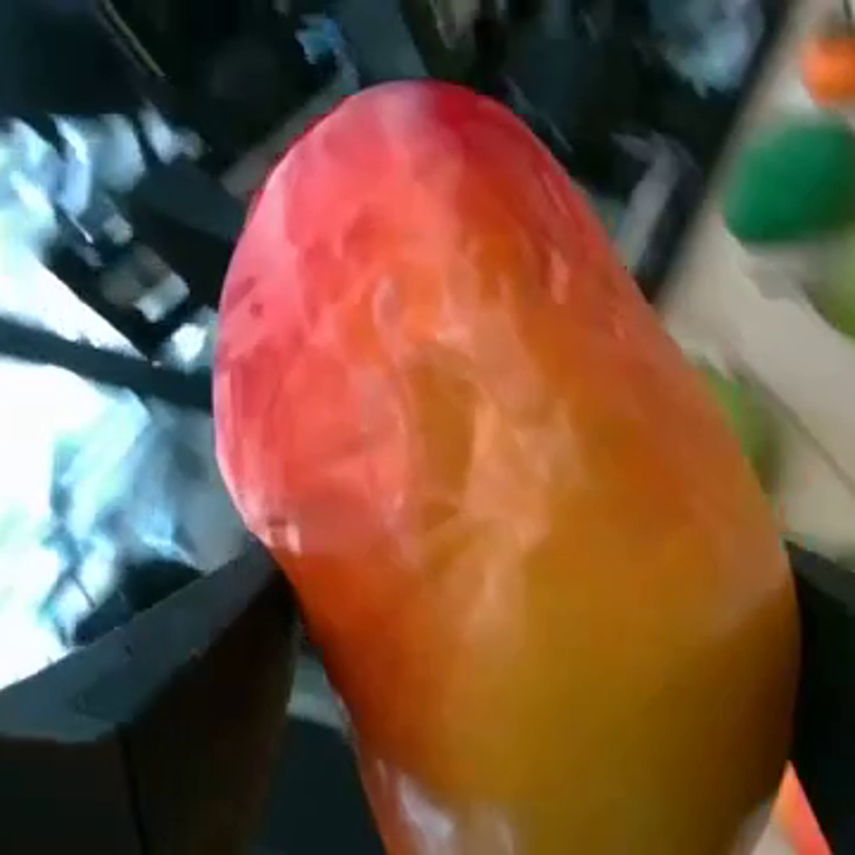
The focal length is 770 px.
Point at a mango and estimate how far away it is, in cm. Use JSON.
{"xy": [495, 514], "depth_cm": 7.3}
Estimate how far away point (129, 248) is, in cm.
25.8
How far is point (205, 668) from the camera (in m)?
0.072
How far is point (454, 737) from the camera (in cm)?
7.3
